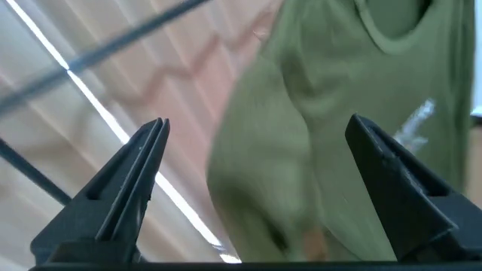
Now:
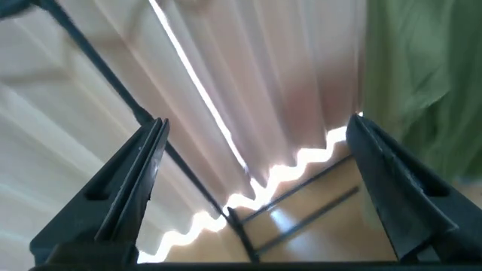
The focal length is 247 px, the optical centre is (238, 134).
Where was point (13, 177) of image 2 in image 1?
out of view
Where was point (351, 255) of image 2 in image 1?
out of view
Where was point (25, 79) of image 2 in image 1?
out of view
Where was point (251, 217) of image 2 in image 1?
out of view
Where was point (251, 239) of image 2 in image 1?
out of view
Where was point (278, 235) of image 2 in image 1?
out of view
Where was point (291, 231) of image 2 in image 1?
out of view
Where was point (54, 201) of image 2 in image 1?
out of view
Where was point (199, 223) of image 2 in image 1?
out of view
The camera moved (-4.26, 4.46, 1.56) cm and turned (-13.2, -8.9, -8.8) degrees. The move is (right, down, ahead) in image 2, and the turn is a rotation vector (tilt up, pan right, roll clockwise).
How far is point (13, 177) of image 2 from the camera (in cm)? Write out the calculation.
In image 1: out of view, so can't triangulate
Estimated depth ≈ 69.4 cm
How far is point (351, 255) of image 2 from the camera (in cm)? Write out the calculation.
In image 1: out of view, so can't triangulate
Estimated depth ≈ 94.6 cm
